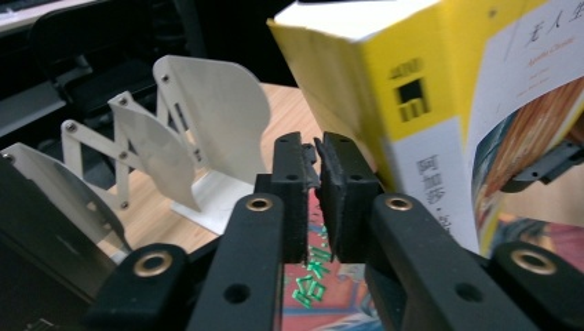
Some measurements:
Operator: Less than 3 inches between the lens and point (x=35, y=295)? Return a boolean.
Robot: false
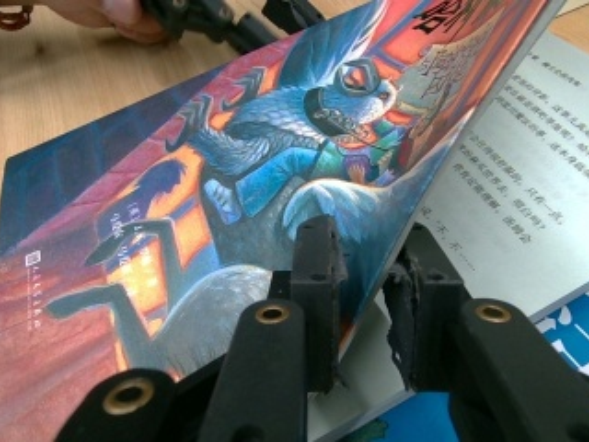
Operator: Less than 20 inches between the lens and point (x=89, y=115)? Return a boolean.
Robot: true
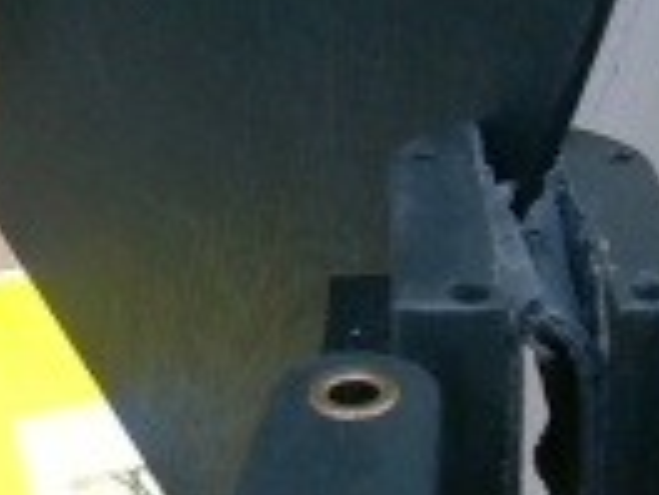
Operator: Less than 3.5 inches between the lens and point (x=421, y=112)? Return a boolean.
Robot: false
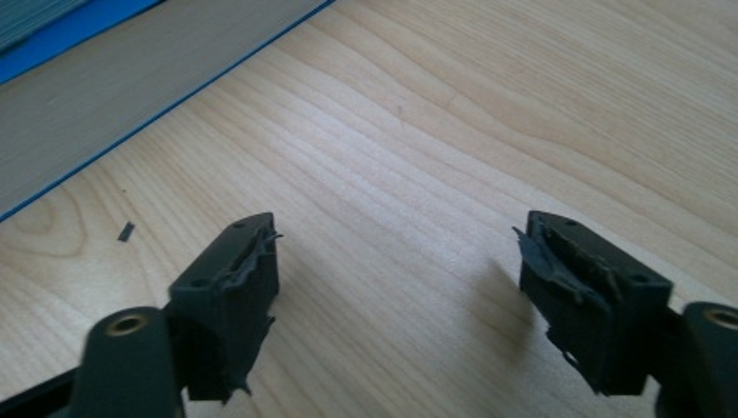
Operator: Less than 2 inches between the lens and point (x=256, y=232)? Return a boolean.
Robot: false
